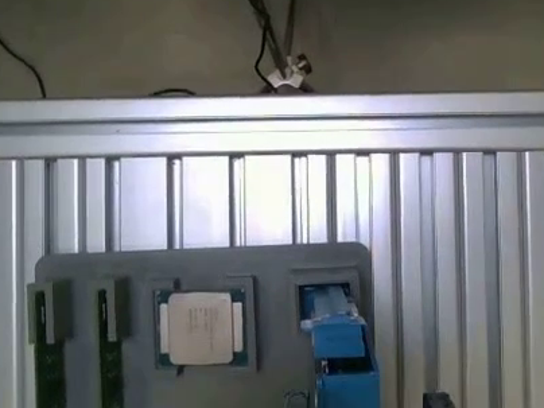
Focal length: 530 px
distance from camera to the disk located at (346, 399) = 16.8 cm
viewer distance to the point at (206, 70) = 121.4 cm
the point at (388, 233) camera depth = 32.7 cm
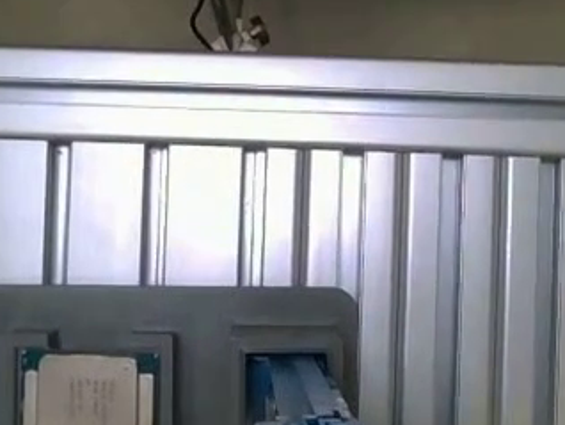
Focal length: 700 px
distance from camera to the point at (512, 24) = 115.8 cm
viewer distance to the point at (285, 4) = 114.8 cm
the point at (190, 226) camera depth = 28.1 cm
